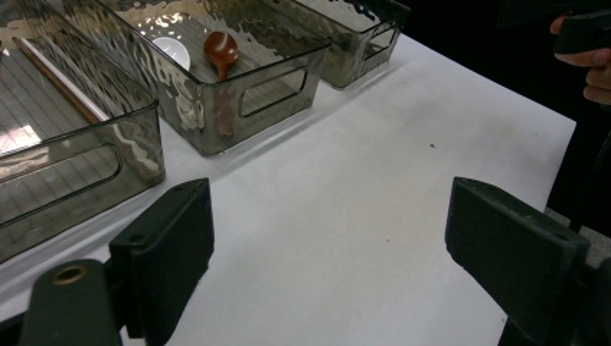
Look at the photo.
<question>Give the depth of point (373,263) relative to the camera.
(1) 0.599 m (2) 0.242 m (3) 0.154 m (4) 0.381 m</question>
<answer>(2) 0.242 m</answer>
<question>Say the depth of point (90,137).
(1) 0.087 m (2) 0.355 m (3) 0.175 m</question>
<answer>(3) 0.175 m</answer>
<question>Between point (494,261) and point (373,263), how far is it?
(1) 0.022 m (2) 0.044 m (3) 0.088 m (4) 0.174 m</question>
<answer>(4) 0.174 m</answer>
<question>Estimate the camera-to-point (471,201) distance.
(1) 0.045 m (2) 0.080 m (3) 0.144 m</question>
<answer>(2) 0.080 m</answer>
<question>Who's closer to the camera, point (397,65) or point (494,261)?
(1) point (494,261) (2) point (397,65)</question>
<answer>(1) point (494,261)</answer>
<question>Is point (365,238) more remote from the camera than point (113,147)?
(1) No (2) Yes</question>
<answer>(2) Yes</answer>
